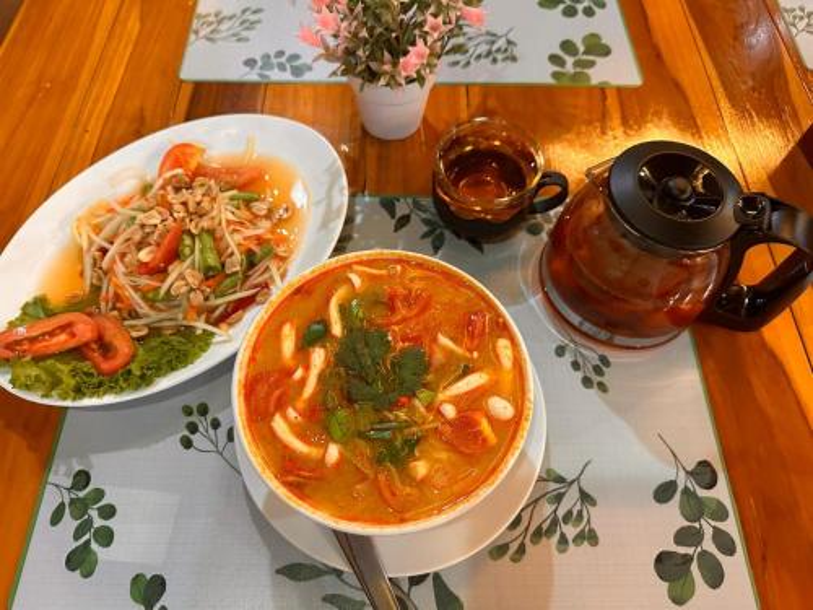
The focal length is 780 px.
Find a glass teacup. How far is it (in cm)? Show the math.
Location: (491, 178)
Edge pixels: (434, 171), (566, 186)
Size in pixels = sqrt((566 - 434)**2 + (186 - 171)**2) = 133 px
Actual size ~ 10.7 cm
Depth = focal length * actual size / size in pixels = 780 * 10.7 / 133 = 62.8 cm
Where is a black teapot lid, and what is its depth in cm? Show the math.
Location: (675, 196)
Edge pixels: (610, 168), (739, 225)
Size in pixels = sqrt((739 - 610)**2 + (225 - 168)**2) = 141 px
Actual size ~ 9.3 cm
Depth = focal length * actual size / size in pixels = 780 * 9.3 / 141 = 51.4 cm
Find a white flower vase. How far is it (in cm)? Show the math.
Location: (391, 108)
Edge pixels: (358, 108), (425, 108)
Size in pixels = 425 - 358 = 67 px
Actual size ~ 5.7 cm
Depth = focal length * actual size / size in pixels = 780 * 5.7 / 67 = 66.4 cm
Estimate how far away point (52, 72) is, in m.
0.760
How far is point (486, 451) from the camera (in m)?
0.506
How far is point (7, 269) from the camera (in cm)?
62.0
